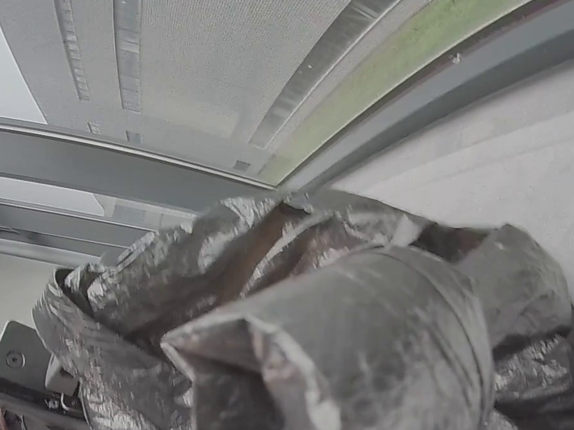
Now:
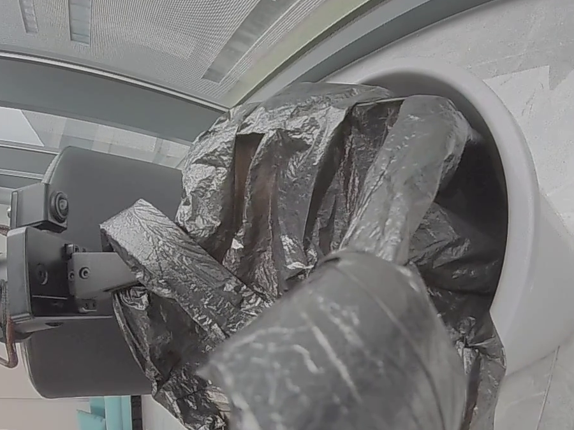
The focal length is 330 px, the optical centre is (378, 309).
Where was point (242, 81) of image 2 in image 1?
[284, 156]
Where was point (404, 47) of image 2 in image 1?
[450, 126]
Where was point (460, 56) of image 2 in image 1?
[513, 139]
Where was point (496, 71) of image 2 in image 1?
[554, 157]
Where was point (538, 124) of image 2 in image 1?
out of view
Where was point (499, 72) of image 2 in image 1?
[558, 158]
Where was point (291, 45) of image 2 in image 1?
[331, 126]
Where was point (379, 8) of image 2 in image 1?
[419, 86]
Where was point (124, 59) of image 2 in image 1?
[167, 141]
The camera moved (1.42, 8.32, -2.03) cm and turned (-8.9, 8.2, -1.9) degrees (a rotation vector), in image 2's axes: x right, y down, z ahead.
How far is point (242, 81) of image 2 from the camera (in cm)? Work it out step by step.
In image 1: (284, 156)
Lens distortion: too large to triangulate
Depth ≈ 83.2 cm
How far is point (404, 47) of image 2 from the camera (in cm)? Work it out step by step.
In image 1: (450, 126)
Lens distortion: too large to triangulate
Depth ≈ 48.5 cm
